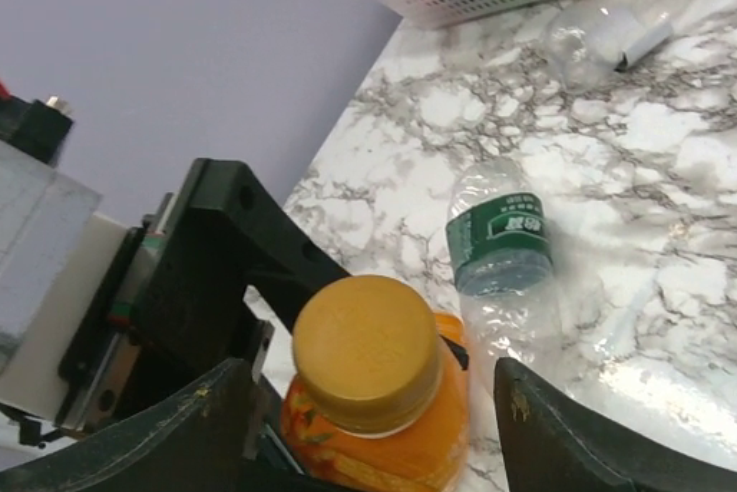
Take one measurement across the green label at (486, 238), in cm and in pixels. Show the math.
Physical size: about 6.9 cm
Opposite edges: (451, 250), (542, 220)
Apparent size = sqrt((542 - 451)^2 + (250 - 220)^2) = 96 px
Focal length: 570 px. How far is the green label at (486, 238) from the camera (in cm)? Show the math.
Distance from the camera = focal length * physical size / apparent size = 570 * 6.9 / 96 = 41.0 cm
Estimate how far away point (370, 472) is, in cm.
17.8
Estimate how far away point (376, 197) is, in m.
0.617
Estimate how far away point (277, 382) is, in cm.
59.5
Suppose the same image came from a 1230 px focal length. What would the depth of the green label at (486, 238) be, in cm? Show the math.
Distance from the camera = focal length * physical size / apparent size = 1230 * 6.9 / 96 = 88.4 cm
